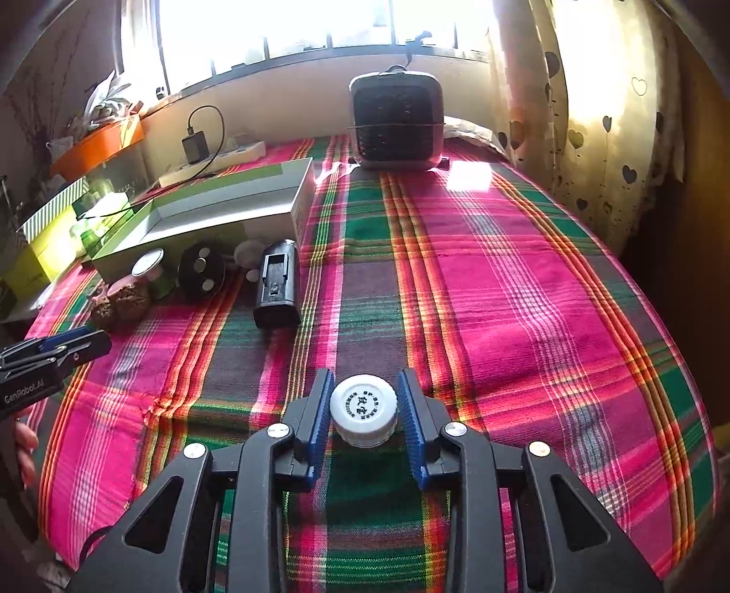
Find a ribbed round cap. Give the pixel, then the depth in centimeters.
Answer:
[363, 408], 10.4 centimeters

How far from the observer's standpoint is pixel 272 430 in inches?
3.02

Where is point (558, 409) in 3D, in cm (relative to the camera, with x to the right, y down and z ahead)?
(9.4, 5.0, 10.4)

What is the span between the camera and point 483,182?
0.983 ft

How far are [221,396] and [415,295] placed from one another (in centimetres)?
12.5

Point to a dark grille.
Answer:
[396,123]

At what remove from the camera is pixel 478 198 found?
26.5 cm

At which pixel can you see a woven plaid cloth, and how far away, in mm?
[478,283], 172 mm

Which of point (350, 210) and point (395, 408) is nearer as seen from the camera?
point (395, 408)

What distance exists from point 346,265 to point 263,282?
0.201 ft

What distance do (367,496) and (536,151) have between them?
49.5 cm

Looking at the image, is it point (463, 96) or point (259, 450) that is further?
point (463, 96)

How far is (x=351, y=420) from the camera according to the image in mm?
101

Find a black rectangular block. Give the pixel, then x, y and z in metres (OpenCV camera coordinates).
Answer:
(278, 285), at (-0.049, -0.012, 0.155)

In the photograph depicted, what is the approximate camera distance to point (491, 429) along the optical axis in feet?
0.341

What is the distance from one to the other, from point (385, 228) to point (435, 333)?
0.113 meters

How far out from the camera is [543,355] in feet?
0.415

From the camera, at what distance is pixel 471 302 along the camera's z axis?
160mm

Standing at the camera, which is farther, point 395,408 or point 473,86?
point 473,86

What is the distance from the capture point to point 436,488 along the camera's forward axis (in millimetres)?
65

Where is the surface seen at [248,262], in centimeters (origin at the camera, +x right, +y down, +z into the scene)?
(-8.2, -3.1, 18.8)
